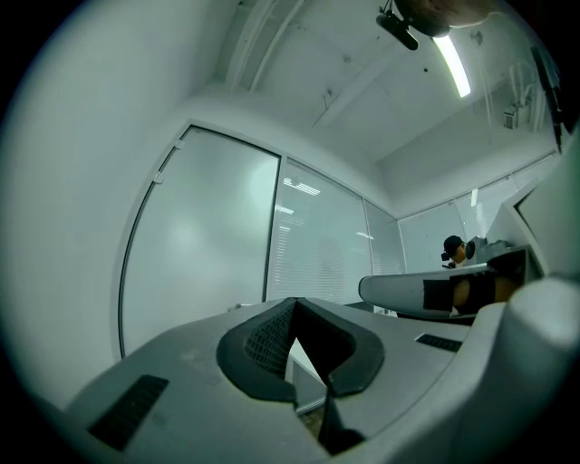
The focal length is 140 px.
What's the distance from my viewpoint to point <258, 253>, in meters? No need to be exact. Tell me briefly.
Estimated at 0.9 m.

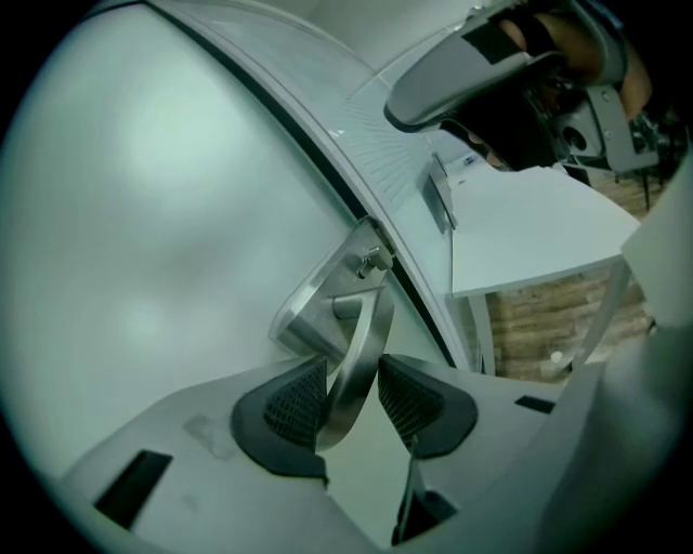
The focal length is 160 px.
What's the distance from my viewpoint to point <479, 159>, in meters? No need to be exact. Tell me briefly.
Estimated at 1.1 m.

